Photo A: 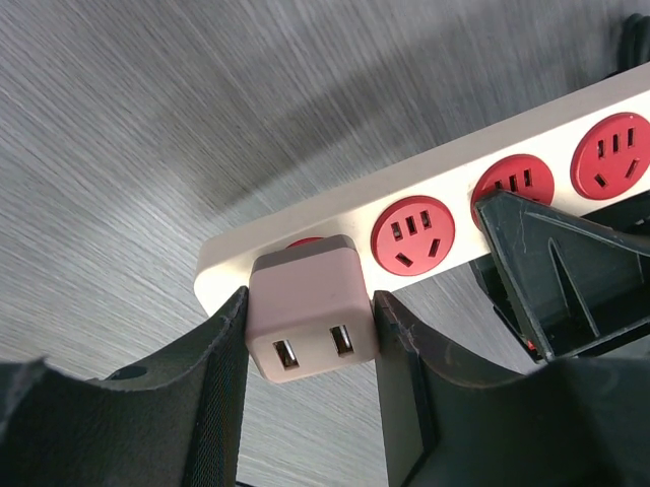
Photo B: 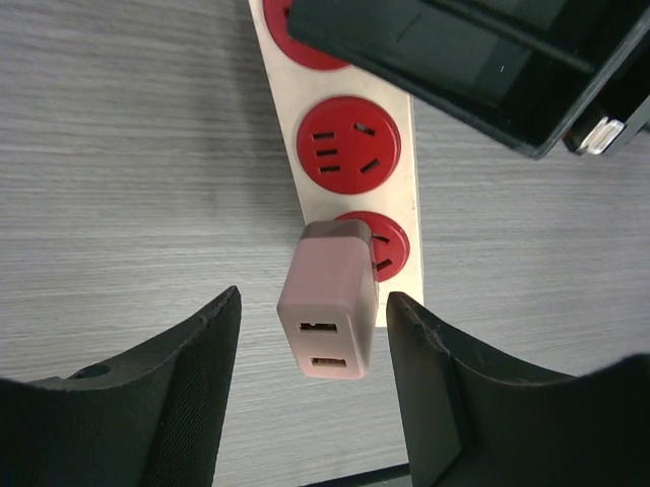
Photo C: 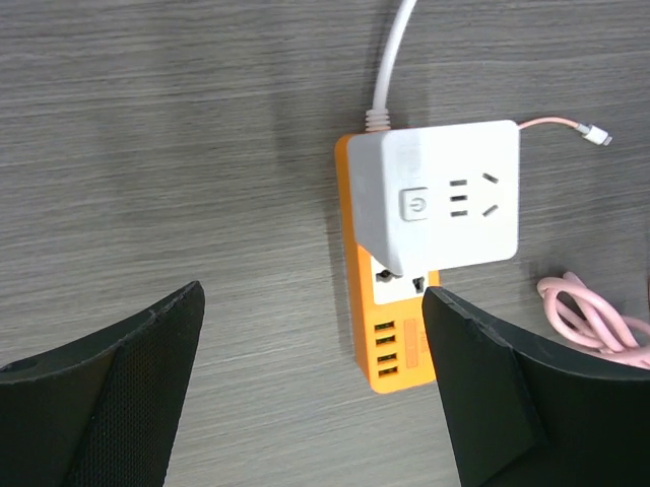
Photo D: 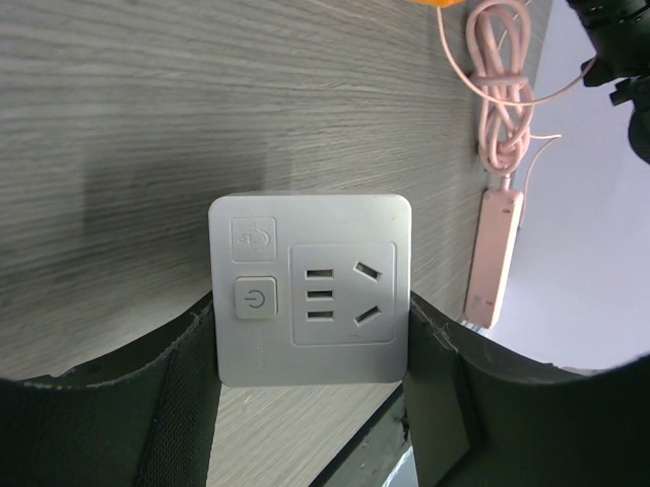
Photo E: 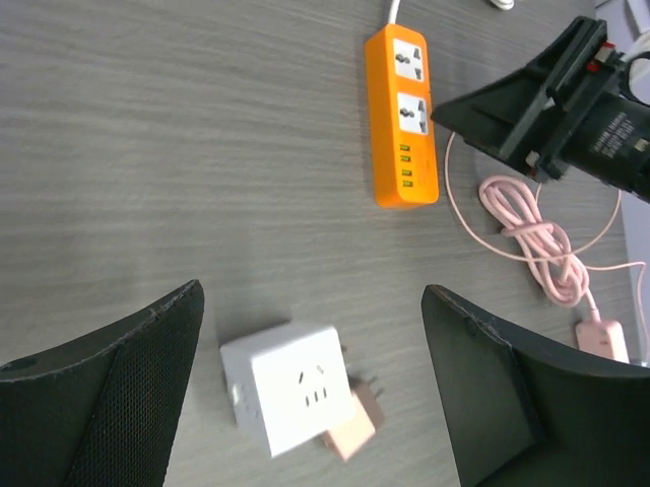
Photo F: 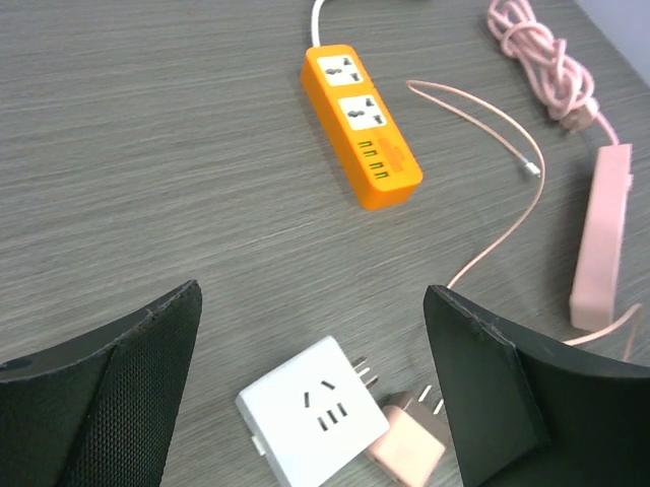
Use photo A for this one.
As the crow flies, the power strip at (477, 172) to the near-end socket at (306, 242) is 73 millimetres.
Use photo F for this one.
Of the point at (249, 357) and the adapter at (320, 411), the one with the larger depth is the point at (249, 357).
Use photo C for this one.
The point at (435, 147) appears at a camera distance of 155 millimetres.
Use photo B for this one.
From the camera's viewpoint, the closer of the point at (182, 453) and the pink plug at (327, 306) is the point at (182, 453).
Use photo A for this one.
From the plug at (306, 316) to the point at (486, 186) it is 92 millimetres.
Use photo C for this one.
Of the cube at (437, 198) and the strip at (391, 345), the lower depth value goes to the cube.
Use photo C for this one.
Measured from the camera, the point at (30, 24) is 193 millimetres away.
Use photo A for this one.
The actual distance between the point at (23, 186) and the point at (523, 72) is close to 291 millimetres.
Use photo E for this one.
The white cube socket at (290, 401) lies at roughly 228 millimetres from the camera.
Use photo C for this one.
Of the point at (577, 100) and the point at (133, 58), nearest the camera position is the point at (133, 58).
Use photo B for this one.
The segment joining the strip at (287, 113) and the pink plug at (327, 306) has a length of 64 millimetres.
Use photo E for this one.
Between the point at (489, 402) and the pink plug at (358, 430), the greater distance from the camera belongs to the pink plug at (358, 430).
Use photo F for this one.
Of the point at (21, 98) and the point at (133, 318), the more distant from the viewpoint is the point at (21, 98).
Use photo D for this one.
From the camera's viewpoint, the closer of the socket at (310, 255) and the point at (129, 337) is the socket at (310, 255).
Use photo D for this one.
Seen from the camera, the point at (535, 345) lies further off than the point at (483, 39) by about 437 millimetres.
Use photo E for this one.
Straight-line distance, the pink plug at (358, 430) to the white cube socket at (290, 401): 87 millimetres.
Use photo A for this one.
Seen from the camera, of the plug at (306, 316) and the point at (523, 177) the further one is the point at (523, 177).
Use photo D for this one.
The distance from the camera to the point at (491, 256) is 524 millimetres.
